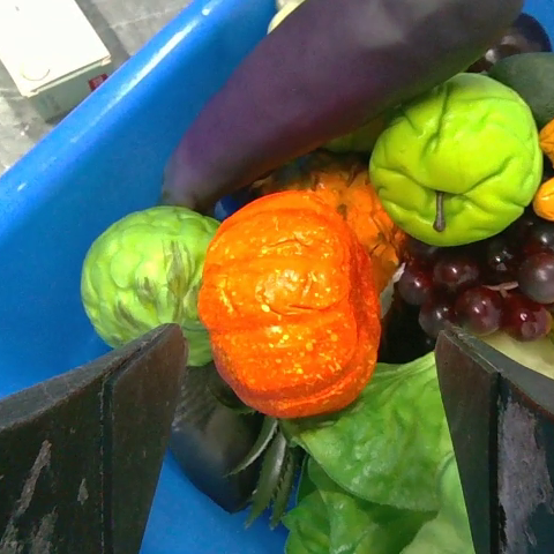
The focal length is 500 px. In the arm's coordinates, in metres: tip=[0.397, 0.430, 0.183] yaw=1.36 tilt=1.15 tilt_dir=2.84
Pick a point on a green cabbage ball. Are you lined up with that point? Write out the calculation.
Green cabbage ball: at (144, 259)
Where the gripper would land, going straight down: (308, 338)
Offset right in the picture ≈ -0.057 m
Offset up in the picture ≈ 0.034 m
Picture right, in the arm's axes = (cos(yaw), sin(yaw)) = (cos(1.36), sin(1.36)) = (0.209, 0.978)
Picture up, in the arm's axes = (-sin(yaw), cos(yaw)) = (-0.978, 0.209)
Move = offset right × picture right + offset up × picture up = -0.057 × (0.209, 0.978) + 0.034 × (-0.978, 0.209) = (-0.045, -0.049) m
New position = tip + move = (0.397, 0.430) + (-0.045, -0.049) = (0.352, 0.381) m
Length of the move = √((-0.045)² + (-0.049)²) = 0.067 m
Lined up (within 0.02 m)? 0.067 ≥ 0.02, so no
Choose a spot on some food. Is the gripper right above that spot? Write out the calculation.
Food: at (457, 161)
Where the gripper would land, going straight down: (308, 338)
Offset right in the picture ≈ 0.054 m
Offset up in the picture ≈ 0.067 m
Picture right, in the arm's axes = (cos(yaw), sin(yaw)) = (cos(1.36), sin(1.36)) = (0.209, 0.978)
Picture up, in the arm's axes = (-sin(yaw), cos(yaw)) = (-0.978, 0.209)
Move = offset right × picture right + offset up × picture up = 0.054 × (0.209, 0.978) + 0.067 × (-0.978, 0.209) = (-0.054, 0.067) m
New position = tip + move = (0.397, 0.430) + (-0.054, 0.067) = (0.343, 0.497) m
Length of the move = √((-0.054)² + 0.067²) = 0.086 m
Lined up (within 0.02 m)? 0.086 ≥ 0.02, so no
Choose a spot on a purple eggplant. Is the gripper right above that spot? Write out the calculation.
Purple eggplant: at (354, 54)
Where the gripper would land, going straight down: (308, 338)
Offset right in the picture ≈ 0.013 m
Offset up in the picture ≈ 0.094 m
Picture right, in the arm's axes = (cos(yaw), sin(yaw)) = (cos(1.36), sin(1.36)) = (0.209, 0.978)
Picture up, in the arm's axes = (-sin(yaw), cos(yaw)) = (-0.978, 0.209)
Move = offset right × picture right + offset up × picture up = 0.013 × (0.209, 0.978) + 0.094 × (-0.978, 0.209) = (-0.089, 0.032) m
New position = tip + move = (0.397, 0.430) + (-0.089, 0.032) = (0.308, 0.462) m
Length of the move = √((-0.089)² + 0.032²) = 0.095 m
Lined up (within 0.02 m)? 0.095 ≥ 0.02, so no
